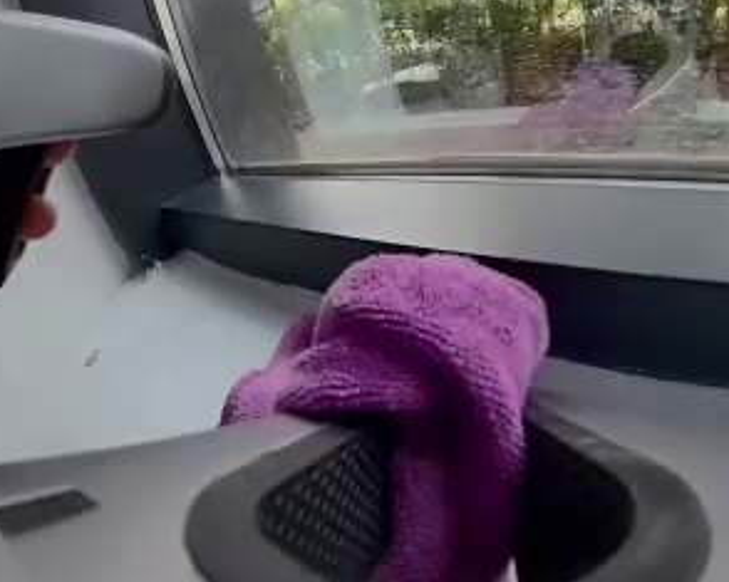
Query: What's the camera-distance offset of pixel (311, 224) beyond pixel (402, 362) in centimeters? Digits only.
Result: 12.5
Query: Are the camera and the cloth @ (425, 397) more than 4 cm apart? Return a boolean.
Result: True
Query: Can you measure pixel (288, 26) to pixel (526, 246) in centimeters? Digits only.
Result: 25.5
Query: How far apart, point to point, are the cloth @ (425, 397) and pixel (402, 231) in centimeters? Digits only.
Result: 9.9
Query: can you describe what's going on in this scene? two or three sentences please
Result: a fuzzy purple cloth is draped over a grey plastic surface, hanging across a dark-rimmed opening. behind it there's a grey ledge and a window with greenery outside. part of a grey rounded object pokes in at the upper left, with something reddish just under it.
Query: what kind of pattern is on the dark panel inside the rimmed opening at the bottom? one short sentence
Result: it has a mesh-like grid of small holes.
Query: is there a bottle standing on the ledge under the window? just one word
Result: no
